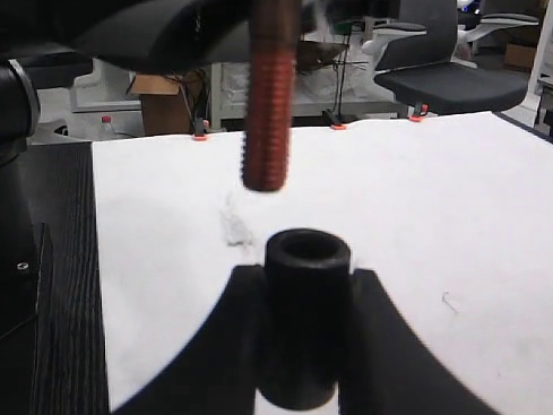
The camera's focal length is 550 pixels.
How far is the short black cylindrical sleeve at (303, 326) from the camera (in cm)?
11.1
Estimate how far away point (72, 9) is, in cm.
12.1
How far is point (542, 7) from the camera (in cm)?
370.1
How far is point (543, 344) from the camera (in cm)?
39.2
